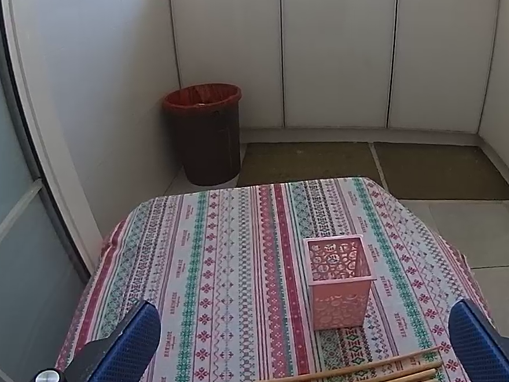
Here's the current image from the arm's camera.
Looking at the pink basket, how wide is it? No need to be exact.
74 millimeters.

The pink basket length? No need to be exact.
118 millimeters.

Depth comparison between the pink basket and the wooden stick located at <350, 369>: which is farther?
The pink basket.

